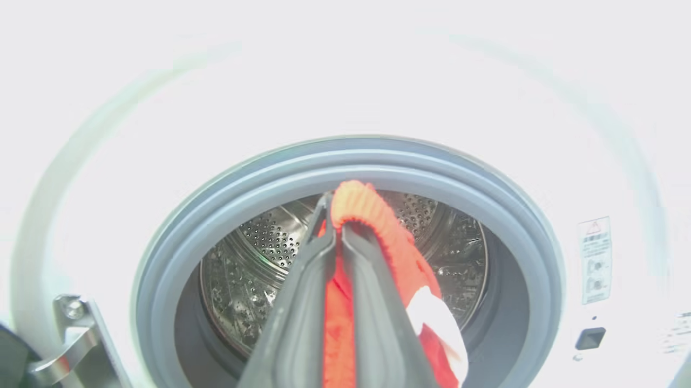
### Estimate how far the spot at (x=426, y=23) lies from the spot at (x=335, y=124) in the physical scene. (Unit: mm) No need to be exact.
roughly 69 mm

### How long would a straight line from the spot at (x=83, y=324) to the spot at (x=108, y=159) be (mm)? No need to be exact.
Just about 133 mm.

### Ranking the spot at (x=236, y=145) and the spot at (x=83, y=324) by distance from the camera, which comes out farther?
The spot at (x=83, y=324) lies farther out.

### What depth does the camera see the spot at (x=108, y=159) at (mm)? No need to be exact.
154 mm.

